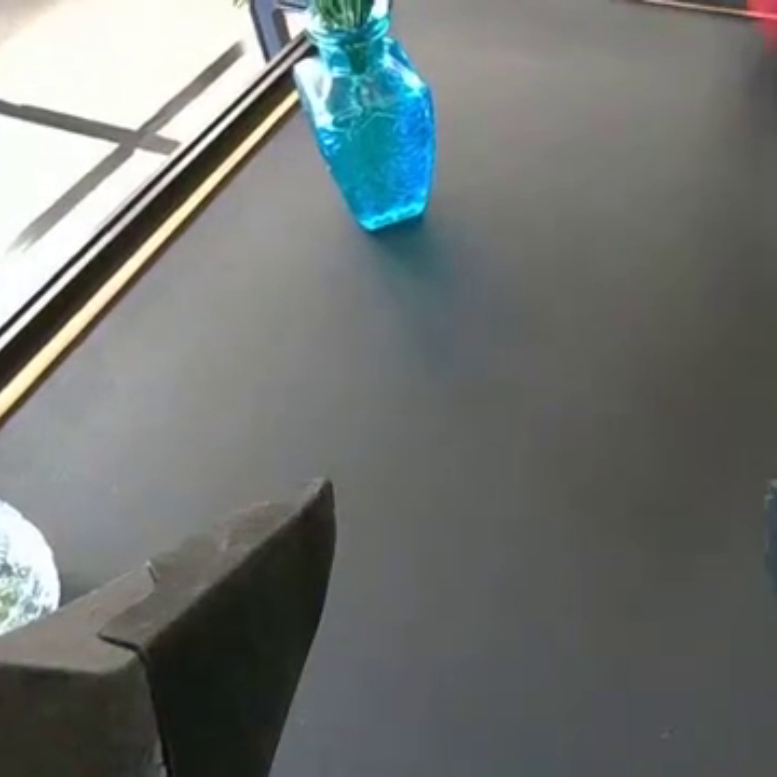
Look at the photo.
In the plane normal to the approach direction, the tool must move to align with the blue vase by 8 cm left and 8 cm up.
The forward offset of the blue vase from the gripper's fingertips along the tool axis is 32 cm.
